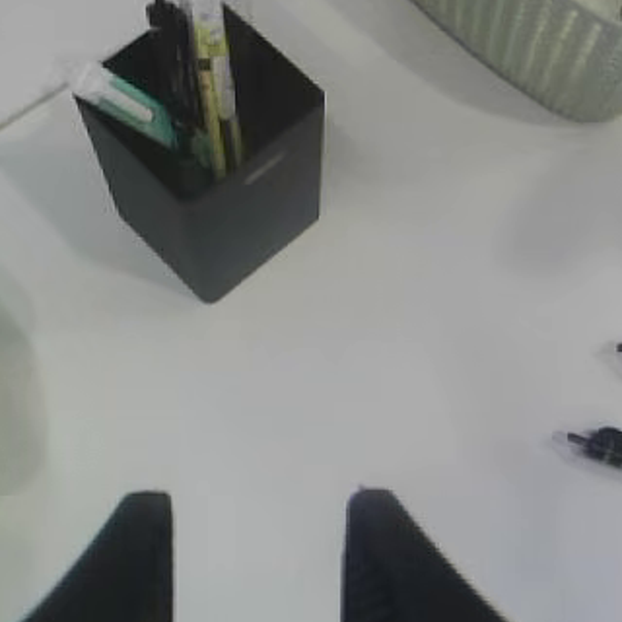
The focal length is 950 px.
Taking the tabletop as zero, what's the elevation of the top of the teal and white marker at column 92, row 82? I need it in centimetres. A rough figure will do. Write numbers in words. eleven centimetres
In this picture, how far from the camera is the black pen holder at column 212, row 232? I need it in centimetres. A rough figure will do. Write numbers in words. thirty-nine centimetres
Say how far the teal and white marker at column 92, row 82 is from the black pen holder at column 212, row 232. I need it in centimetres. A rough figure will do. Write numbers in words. eight centimetres
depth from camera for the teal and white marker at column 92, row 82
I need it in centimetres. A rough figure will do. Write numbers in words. thirty-eight centimetres
